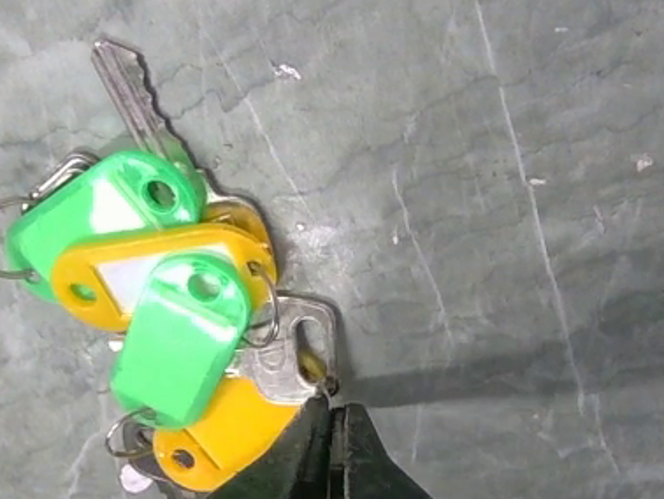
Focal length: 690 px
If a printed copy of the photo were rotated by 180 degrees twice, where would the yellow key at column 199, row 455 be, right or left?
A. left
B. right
A
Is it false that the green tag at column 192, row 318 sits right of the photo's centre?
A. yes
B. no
A
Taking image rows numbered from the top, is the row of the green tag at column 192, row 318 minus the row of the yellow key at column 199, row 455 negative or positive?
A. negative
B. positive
A
